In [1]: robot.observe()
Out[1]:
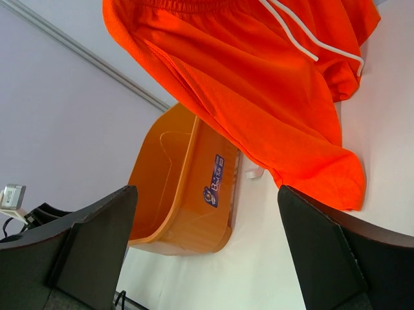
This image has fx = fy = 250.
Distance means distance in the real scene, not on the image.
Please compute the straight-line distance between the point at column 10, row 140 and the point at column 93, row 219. Approximately 85.6 centimetres.
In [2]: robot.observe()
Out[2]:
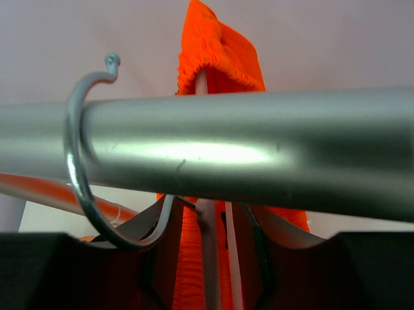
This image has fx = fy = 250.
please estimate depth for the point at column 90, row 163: Somewhere near 7.8 centimetres.
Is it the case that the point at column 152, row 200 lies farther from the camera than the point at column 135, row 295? Yes.
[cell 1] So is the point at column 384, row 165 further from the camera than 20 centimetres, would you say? Yes.
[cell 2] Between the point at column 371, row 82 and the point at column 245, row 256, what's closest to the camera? That would be the point at column 245, row 256.
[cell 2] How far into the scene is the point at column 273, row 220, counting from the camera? About 9.1 centimetres from the camera.
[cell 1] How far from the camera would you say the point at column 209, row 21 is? Roughly 31.4 centimetres from the viewpoint.
